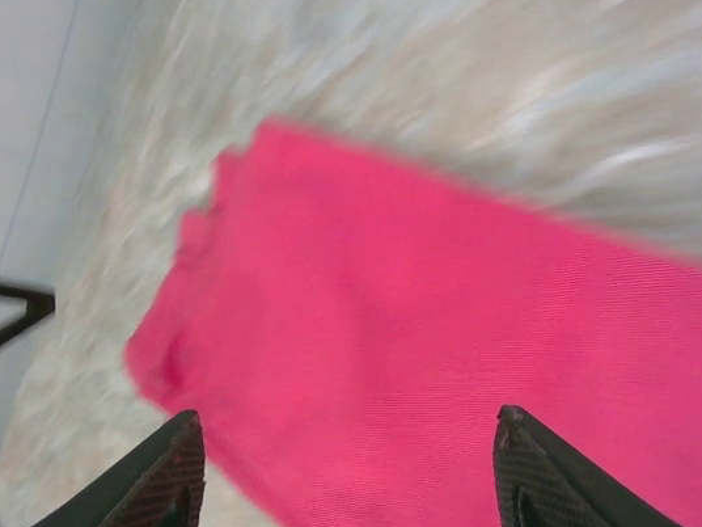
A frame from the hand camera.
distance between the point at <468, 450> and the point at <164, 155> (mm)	349
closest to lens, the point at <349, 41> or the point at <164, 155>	point at <349, 41>
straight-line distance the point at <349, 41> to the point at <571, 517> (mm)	342
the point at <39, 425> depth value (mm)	514
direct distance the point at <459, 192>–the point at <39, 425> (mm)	482
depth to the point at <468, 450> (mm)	257
